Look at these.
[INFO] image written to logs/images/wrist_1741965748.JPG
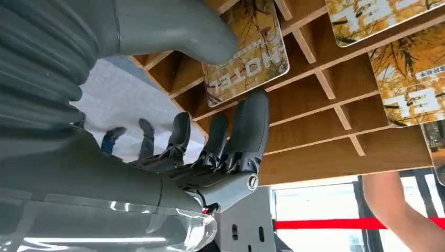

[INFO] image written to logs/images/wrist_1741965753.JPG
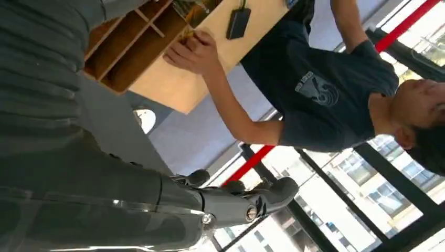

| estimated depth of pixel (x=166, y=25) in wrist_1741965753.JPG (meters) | 0.281 |
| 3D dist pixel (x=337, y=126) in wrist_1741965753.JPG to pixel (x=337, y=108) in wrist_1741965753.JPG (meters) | 0.047 |
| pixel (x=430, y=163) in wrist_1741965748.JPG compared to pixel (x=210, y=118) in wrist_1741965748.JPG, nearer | pixel (x=430, y=163) in wrist_1741965748.JPG |
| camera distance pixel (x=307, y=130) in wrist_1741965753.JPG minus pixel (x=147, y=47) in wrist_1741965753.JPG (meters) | 0.325 |
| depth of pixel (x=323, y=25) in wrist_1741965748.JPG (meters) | 0.118 |
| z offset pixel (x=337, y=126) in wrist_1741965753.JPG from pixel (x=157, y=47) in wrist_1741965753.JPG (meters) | 0.317 |
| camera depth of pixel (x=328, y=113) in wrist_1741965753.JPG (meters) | 0.608 |
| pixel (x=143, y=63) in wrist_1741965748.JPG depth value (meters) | 0.133 |
